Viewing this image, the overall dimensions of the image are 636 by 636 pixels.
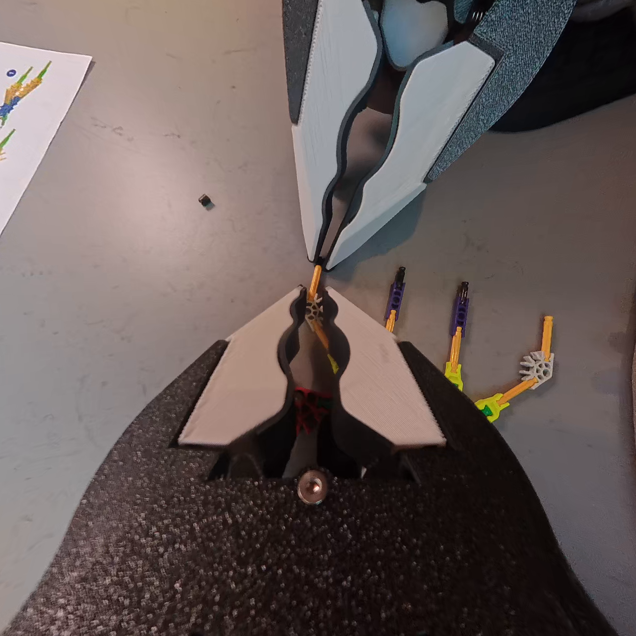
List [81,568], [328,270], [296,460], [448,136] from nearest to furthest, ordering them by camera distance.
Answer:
[81,568] → [448,136] → [296,460] → [328,270]

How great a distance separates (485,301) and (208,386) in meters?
0.152

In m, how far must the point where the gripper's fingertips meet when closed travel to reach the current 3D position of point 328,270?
0.016

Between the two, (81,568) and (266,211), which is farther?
(266,211)

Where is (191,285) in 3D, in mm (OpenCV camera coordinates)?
(-75, -19, 158)

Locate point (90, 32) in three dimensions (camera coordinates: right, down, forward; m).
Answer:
(-0.171, -0.215, 0.201)

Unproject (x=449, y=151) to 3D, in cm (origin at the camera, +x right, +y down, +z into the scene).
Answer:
(5.2, -6.6, 10.6)

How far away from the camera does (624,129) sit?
7.00 inches

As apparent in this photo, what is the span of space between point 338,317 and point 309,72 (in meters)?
0.096

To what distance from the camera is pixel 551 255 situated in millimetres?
159

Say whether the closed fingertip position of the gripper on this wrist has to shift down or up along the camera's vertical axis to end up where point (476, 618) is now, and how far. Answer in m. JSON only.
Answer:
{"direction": "down", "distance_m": 0.057}

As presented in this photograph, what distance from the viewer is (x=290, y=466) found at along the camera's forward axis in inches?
5.35

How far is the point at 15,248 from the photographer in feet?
0.534

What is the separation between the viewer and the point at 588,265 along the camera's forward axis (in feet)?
0.517

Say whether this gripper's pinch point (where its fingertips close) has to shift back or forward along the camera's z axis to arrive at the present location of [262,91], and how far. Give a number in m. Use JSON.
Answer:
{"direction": "forward", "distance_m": 0.035}

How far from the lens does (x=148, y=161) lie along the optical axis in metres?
0.176

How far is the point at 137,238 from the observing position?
16.4 cm

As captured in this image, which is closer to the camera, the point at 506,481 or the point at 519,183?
the point at 506,481

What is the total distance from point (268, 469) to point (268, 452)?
7.7 cm

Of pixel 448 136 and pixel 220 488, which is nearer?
pixel 220 488

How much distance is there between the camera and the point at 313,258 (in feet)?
0.501

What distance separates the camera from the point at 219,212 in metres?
0.168

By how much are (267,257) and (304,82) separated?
0.274ft

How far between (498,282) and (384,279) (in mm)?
66

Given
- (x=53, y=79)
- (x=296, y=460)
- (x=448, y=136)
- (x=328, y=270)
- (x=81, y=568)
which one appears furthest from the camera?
(x=53, y=79)

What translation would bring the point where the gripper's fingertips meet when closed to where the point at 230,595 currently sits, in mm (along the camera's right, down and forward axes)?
(-13, 56, -113)

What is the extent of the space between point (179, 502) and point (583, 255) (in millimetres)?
226
